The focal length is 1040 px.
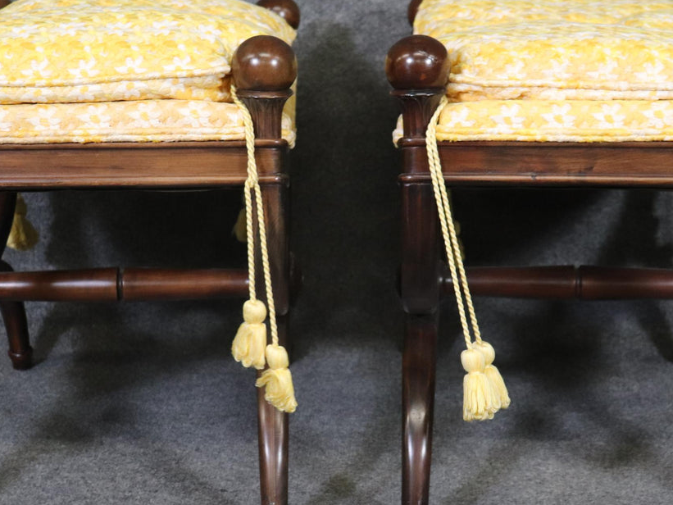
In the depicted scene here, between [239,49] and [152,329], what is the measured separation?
2.79 ft

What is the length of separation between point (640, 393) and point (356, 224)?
1.72ft

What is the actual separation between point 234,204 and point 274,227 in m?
0.69

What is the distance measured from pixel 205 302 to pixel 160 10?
714mm

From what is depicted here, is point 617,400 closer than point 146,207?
Yes

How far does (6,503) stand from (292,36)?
2.25 feet

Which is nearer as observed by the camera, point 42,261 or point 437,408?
point 437,408

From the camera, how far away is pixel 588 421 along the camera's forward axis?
53.5 inches

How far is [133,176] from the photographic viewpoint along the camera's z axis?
100 cm

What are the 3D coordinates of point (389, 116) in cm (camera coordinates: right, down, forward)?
(9, -22, 168)

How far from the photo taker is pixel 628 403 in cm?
143

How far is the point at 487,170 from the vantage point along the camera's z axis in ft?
3.24

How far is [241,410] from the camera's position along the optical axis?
55.2 inches

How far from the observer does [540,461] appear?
1.23 m

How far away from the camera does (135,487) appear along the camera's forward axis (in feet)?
3.84

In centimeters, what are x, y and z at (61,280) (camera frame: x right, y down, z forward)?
(-32, 3, 120)

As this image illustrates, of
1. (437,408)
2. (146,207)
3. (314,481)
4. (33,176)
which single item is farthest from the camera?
(146,207)

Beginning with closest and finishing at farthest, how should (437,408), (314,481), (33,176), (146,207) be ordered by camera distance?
(33,176) → (314,481) → (437,408) → (146,207)

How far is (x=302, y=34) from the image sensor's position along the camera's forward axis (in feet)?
5.48

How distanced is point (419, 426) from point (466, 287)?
6.4 inches

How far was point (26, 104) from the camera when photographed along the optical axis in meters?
1.00

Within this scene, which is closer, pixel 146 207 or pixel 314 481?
pixel 314 481

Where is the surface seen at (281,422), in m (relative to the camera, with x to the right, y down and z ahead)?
(-0.06, 0.18, 1.08)
